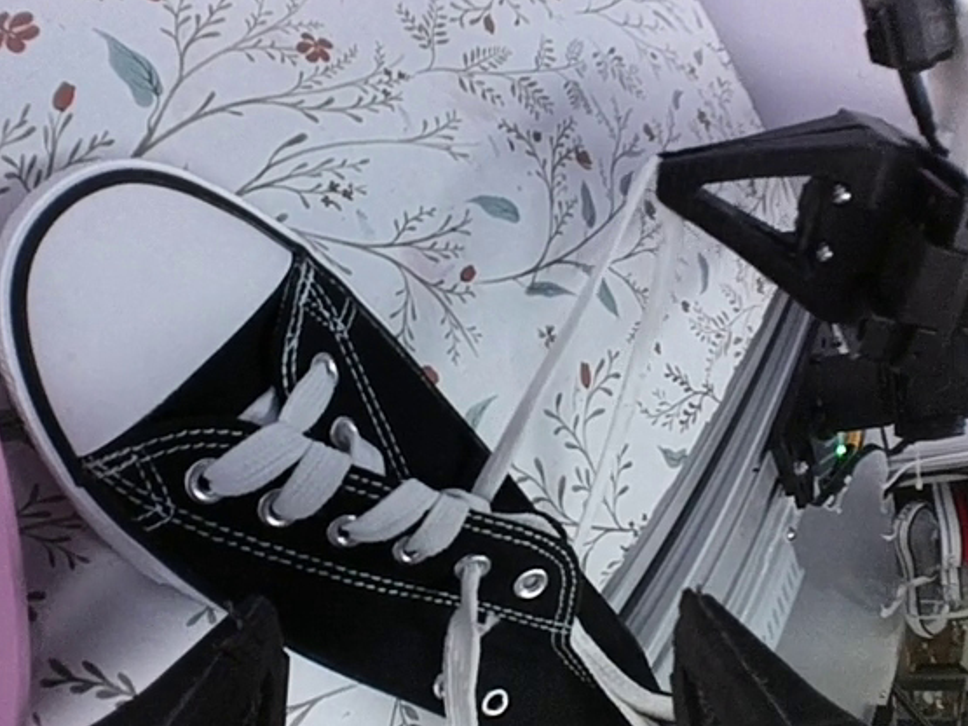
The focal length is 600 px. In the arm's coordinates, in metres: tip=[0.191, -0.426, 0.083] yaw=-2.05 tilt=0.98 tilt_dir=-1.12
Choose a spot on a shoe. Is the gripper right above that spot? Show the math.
Shoe: pixel (231, 417)
Going straight down, the gripper lands at: (351, 593)
Offset right in the picture ≈ -0.032 m
Offset up in the picture ≈ 0.038 m
Picture right, in the arm's axes = (cos(yaw), sin(yaw)) = (cos(-2.05), sin(-2.05)) = (-0.461, -0.887)
Picture up, in the arm's axes = (-sin(yaw), cos(yaw)) = (0.887, -0.461)
Move = offset right × picture right + offset up × picture up = -0.032 × (-0.461, -0.887) + 0.038 × (0.887, -0.461) = (0.048, 0.011) m
Target = tip + move = (0.191, -0.426) + (0.048, 0.011) = (0.239, -0.415) m
Distance to move = √(0.048² + 0.011²) = 0.049 m
Lined up (within 0.02 m)? 0.049 ≥ 0.02, so no
